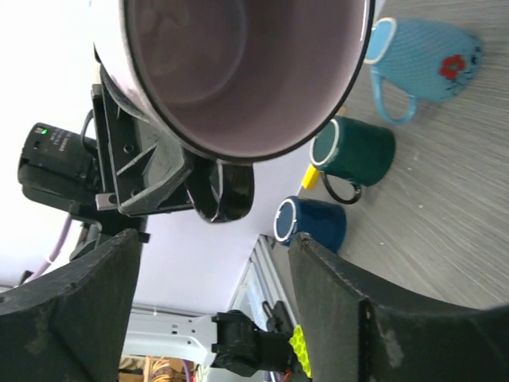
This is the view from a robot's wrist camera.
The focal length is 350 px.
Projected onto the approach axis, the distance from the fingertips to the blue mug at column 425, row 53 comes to 0.26 m.
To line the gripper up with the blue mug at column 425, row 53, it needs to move 0.22 m right.
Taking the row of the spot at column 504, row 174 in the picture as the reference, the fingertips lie below it.
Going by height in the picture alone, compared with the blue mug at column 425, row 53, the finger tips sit lower.
